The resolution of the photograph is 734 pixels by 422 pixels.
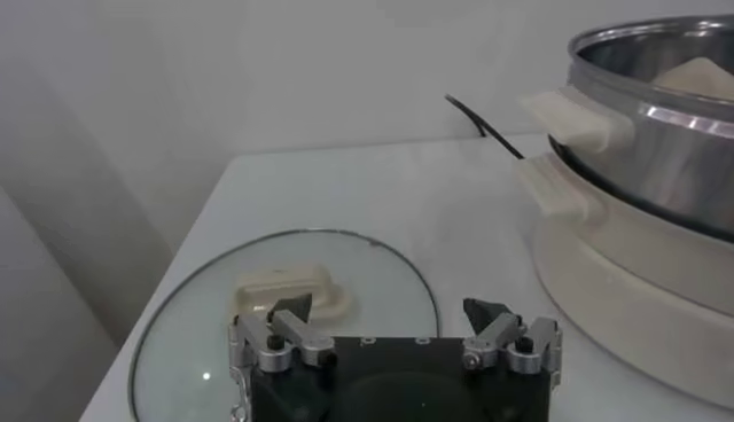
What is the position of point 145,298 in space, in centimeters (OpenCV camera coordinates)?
(-51.2, 19.6, 85.6)

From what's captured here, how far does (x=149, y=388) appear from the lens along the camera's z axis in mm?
320

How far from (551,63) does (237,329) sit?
643 millimetres

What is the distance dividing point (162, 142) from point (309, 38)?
31.4cm

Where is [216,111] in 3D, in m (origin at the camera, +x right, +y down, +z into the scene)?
(-0.256, -0.168, 0.629)

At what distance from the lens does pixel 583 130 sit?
24.9 cm

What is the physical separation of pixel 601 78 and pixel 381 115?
1.392ft

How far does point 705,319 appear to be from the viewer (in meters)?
0.254

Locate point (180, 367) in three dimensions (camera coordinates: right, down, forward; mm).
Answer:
(-168, 138, 334)

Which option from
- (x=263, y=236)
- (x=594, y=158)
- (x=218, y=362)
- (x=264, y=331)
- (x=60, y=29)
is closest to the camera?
(x=264, y=331)

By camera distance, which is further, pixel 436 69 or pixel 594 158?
pixel 436 69

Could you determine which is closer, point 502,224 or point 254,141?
point 502,224

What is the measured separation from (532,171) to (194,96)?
1.757 ft

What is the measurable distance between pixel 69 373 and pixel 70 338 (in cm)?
5.5

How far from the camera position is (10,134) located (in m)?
0.627

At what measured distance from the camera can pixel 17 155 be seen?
648 millimetres

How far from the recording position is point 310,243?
0.462m

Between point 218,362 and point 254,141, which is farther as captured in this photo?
point 254,141

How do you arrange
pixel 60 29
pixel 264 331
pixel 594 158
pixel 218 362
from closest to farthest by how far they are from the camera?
pixel 264 331, pixel 594 158, pixel 218 362, pixel 60 29

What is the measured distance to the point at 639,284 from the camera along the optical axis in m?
0.280

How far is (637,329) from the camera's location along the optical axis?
0.293 metres

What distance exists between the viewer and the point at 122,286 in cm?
82.9

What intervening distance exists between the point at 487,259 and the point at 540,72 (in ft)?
1.228
